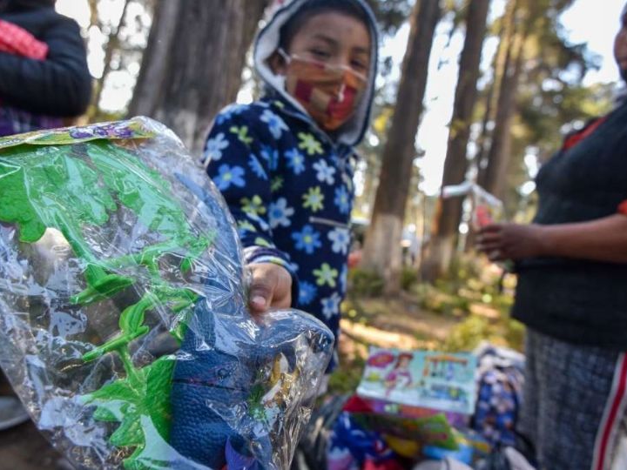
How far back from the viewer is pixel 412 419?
158 cm

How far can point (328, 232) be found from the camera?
132 cm

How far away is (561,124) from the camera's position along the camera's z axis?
1648 cm

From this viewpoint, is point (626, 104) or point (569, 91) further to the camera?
point (569, 91)

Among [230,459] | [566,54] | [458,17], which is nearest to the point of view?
[230,459]

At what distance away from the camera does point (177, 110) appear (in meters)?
2.64

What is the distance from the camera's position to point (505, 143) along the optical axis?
45.8 ft

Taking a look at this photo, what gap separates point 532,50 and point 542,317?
16.5m

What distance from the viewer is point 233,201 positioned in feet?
3.40

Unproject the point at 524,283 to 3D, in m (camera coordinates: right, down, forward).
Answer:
(0.66, 0.15, 1.57)

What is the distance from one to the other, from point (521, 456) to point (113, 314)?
1315mm

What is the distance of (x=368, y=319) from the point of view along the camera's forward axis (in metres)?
5.21

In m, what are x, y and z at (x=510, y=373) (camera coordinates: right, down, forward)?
(0.89, 0.63, 2.26)

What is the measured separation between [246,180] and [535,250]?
85cm

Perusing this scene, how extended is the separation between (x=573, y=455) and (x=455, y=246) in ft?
31.2

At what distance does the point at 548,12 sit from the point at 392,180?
34.4ft

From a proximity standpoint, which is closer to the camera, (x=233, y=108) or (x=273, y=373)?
(x=273, y=373)

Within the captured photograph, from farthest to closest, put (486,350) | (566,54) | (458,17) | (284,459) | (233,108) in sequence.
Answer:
(566,54)
(458,17)
(486,350)
(233,108)
(284,459)

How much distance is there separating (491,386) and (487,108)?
17.5 metres

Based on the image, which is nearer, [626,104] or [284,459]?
[284,459]

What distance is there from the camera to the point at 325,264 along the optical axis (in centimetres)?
132

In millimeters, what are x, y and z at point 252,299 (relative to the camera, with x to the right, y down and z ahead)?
(-88, 94, 720)

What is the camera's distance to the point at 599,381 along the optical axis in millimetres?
1334
